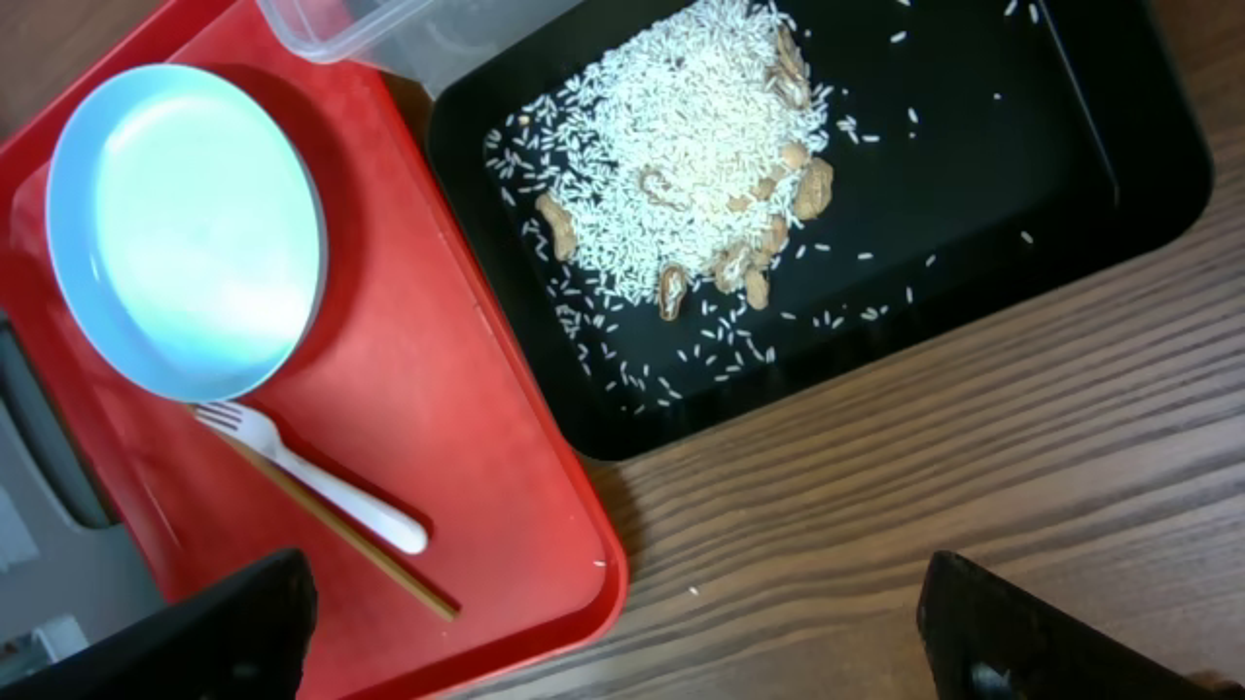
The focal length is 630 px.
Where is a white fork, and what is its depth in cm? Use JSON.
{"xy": [226, 417], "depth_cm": 37.8}
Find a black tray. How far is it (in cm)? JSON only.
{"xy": [1070, 162], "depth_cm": 26.3}
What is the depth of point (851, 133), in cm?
28.0
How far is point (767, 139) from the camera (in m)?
0.284
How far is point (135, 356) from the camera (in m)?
0.377
